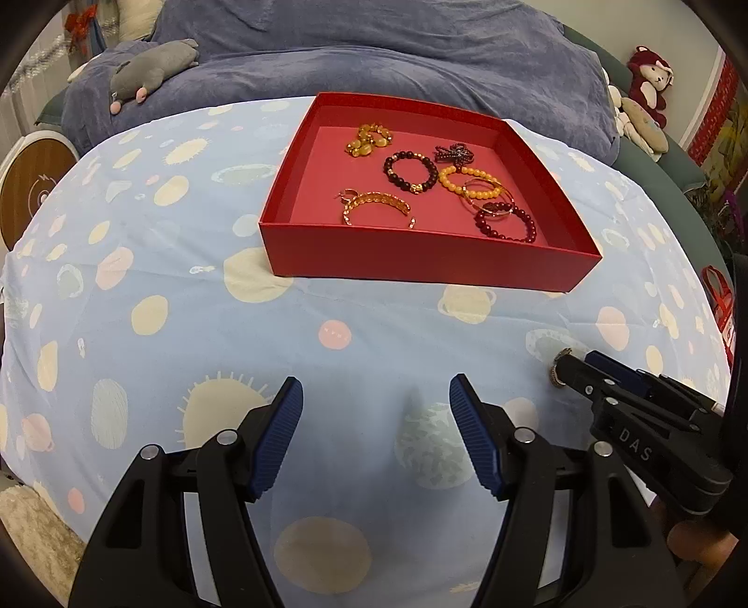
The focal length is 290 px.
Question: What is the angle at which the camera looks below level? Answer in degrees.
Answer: 59°

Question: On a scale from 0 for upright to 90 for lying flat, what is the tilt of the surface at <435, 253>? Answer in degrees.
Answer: 2°

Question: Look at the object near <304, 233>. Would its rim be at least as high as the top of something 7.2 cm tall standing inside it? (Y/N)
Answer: N

